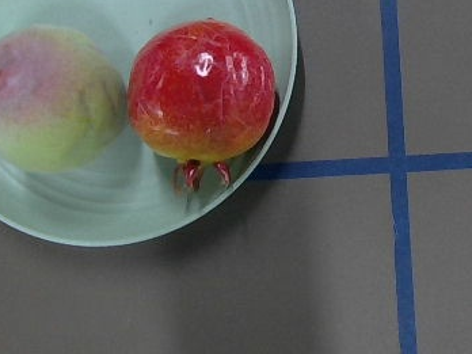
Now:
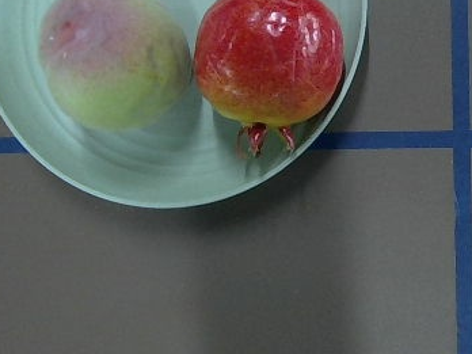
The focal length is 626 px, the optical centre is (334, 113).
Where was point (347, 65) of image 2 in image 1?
[281, 99]
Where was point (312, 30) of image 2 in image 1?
[240, 68]
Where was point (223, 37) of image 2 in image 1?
[151, 79]
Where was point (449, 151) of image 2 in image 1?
[386, 176]
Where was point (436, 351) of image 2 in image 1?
out of view
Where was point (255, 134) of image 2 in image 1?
[190, 171]
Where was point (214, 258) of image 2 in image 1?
[161, 293]
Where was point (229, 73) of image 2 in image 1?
[159, 114]
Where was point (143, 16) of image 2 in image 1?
[74, 61]
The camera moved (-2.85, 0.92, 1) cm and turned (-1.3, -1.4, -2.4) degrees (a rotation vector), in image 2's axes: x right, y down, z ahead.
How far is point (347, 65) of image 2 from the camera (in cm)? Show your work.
Same point in image 1: (281, 99)
Lens distortion: small
Without the rotation = (281, 99) rotated by (1.3, 1.4, 2.4) degrees = (297, 83)
Parallax in x = 297 - 347 = -50 px
Pixels from centre = 297 - 334 = -37 px
Depth = (focal length · move right - pixels from centre · move ahead) / parallax = (626 · (-2.85) - (-37) · 1) / (-50) = (-1784.1 - (-37)) / (-50) = -1747.1 / (-50) = 34.9 cm
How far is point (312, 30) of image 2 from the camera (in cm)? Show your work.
Same point in image 1: (240, 68)
Lens distortion: small
Without the rotation = (240, 68) rotated by (1.3, 1.4, 2.4) degrees = (258, 50)
Parallax in x = 258 - 312 = -54 px
Pixels from centre = 258 - 334 = -76 px
Depth = (focal length · move right - pixels from centre · move ahead) / parallax = (626 · (-2.85) - (-76) · 1) / (-54) = (-1784.1 - (-76)) / (-54) = -1708.1 / (-54) = 31.6 cm
